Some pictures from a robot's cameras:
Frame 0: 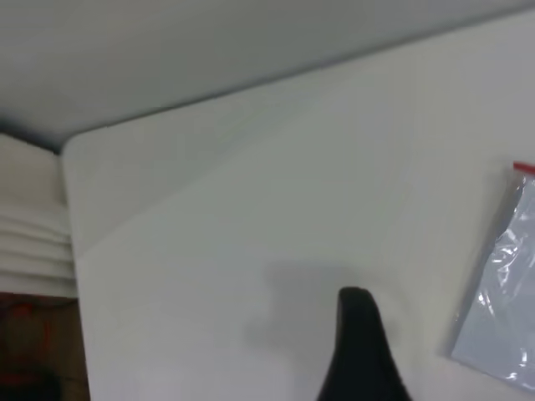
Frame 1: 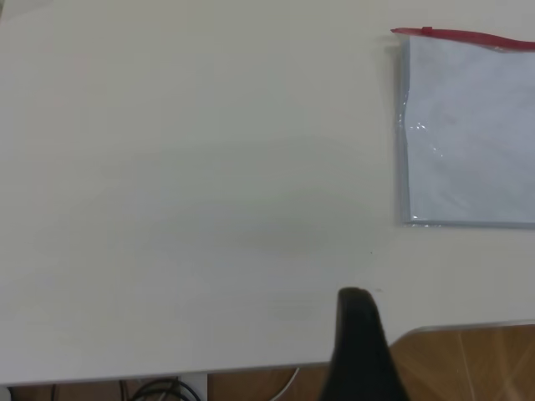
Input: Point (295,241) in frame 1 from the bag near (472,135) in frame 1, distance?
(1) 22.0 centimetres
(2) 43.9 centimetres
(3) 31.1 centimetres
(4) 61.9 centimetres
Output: (1)
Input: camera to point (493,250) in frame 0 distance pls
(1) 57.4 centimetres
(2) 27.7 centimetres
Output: (1)
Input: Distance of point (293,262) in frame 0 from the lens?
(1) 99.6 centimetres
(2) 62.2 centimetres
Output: (2)
